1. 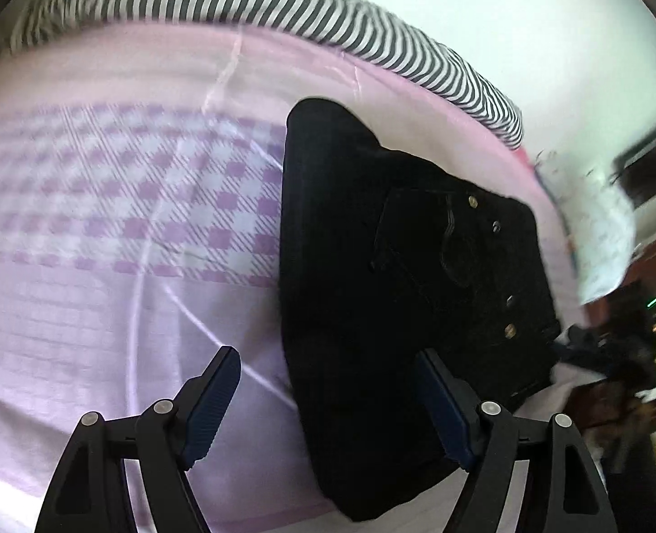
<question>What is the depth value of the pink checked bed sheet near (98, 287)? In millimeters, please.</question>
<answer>approx. 107 millimetres</answer>
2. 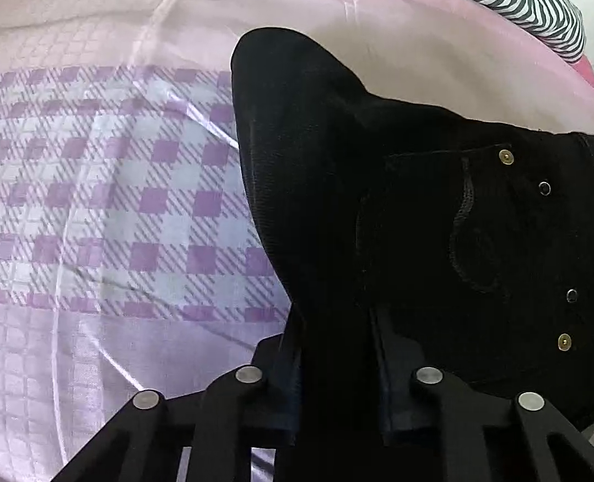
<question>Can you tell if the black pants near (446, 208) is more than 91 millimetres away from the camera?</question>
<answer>yes</answer>
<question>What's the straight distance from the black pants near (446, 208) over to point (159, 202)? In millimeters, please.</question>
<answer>approx. 133 millimetres</answer>
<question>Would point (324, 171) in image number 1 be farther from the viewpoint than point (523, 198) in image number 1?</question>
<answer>no</answer>
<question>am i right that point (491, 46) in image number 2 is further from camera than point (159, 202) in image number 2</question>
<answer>yes</answer>
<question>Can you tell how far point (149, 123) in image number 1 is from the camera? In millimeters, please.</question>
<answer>approx. 154 millimetres</answer>
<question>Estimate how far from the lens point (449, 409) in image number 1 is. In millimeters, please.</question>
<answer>approx. 72 millimetres</answer>
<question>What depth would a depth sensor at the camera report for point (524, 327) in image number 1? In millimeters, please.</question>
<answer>approx. 193 millimetres</answer>
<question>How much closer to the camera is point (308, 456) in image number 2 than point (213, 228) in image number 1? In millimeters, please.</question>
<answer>45 millimetres</answer>
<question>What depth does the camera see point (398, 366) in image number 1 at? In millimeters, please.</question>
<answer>approx. 135 millimetres</answer>
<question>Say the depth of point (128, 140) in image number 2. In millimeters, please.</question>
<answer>approx. 151 millimetres</answer>
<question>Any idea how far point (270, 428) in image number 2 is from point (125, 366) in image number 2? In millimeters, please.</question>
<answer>approx. 83 millimetres</answer>
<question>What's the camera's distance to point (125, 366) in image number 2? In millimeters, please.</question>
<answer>approx. 120 millimetres</answer>
